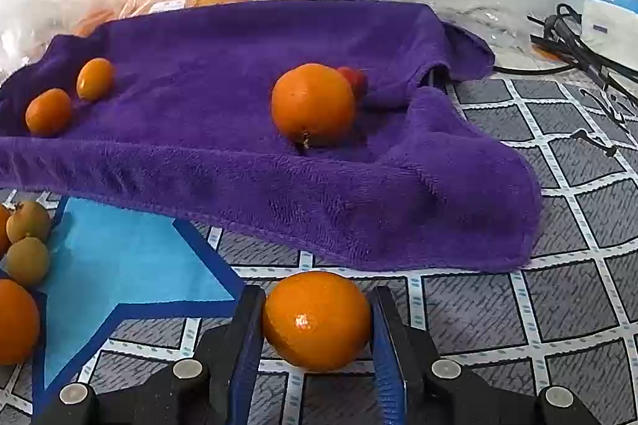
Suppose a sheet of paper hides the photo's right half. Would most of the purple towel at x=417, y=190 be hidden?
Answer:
yes
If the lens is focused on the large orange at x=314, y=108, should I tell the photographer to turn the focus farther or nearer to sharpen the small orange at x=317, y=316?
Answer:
nearer
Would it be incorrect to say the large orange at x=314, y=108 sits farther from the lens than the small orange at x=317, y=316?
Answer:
no
